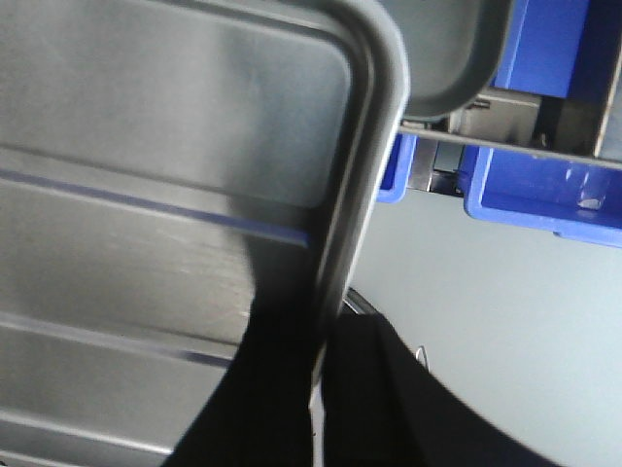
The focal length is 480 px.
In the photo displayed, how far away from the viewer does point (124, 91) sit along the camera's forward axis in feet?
0.362

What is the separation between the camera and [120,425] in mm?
146

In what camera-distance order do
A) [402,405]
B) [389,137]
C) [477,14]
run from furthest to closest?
[477,14] → [389,137] → [402,405]

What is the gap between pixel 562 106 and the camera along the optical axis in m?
0.255

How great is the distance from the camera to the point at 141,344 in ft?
0.443

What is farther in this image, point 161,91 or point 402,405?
point 161,91

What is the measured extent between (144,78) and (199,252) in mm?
43

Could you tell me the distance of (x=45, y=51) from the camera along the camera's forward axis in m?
0.109

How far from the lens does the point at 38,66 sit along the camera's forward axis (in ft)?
0.360

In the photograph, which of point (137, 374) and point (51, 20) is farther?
point (137, 374)

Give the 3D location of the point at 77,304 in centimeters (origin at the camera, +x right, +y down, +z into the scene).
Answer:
(-6.3, 2.4, 13.1)

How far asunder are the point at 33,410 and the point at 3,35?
0.107 m

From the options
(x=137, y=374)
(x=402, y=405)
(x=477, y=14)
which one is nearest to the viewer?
(x=402, y=405)

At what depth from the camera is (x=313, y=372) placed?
97mm

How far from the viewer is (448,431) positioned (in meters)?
0.066

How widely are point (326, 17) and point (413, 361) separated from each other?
7.0cm

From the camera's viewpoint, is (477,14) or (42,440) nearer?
(42,440)

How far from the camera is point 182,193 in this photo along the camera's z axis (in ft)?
0.384

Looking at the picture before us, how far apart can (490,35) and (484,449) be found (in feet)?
0.662

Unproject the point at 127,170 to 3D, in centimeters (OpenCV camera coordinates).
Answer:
(-4.4, -1.1, 11.6)

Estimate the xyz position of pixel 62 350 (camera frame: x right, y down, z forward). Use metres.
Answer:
(-0.071, 0.038, 0.138)

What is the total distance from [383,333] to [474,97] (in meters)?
0.166
